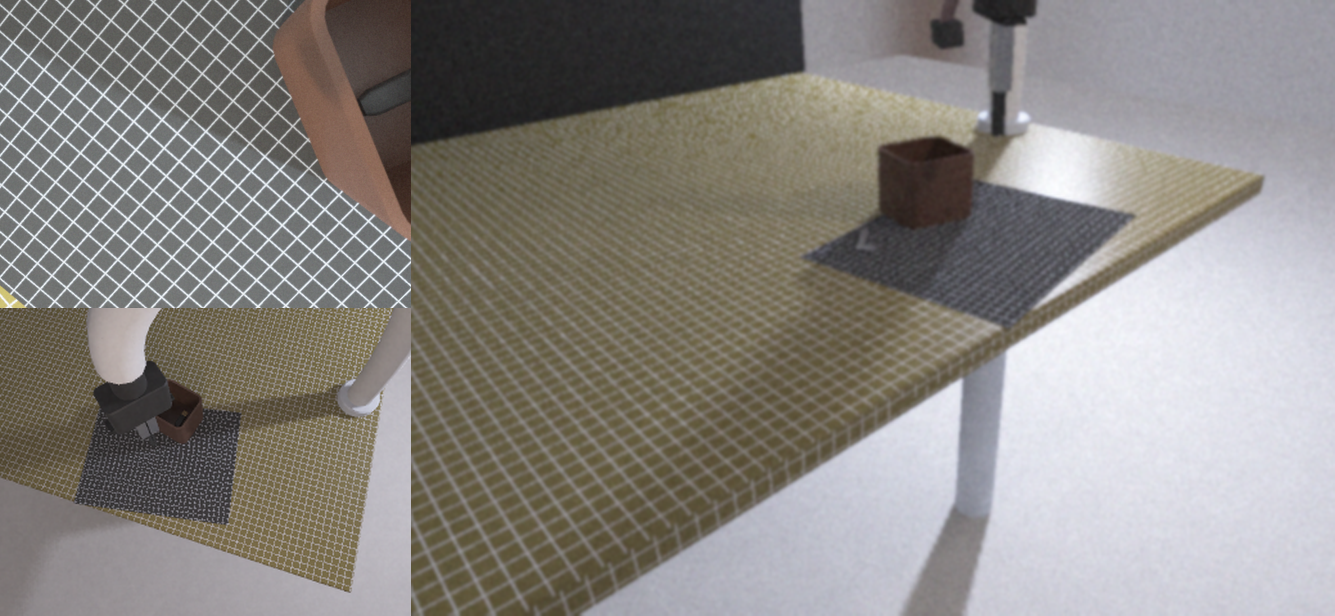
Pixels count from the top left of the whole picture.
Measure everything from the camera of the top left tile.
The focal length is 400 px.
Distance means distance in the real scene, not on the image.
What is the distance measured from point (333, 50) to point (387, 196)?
51 millimetres

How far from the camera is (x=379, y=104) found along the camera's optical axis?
19.9 cm

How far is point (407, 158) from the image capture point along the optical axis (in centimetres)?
21.0

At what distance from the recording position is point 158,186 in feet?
0.716

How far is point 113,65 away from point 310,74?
0.106 m

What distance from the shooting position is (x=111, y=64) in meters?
0.209

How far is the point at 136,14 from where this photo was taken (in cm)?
20.5

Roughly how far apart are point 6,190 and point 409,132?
217 mm

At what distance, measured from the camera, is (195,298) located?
22.7 cm

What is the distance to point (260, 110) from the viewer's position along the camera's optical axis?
0.693ft

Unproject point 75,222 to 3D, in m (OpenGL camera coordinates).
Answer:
(-0.072, -0.038, -0.222)

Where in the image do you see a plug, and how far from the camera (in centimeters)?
(402,88), 19.8 centimeters

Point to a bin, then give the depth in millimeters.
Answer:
[379, 50], 203 millimeters

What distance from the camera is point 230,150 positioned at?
0.704 feet

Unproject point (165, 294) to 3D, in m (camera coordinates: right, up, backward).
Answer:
(-0.022, -0.079, -0.227)
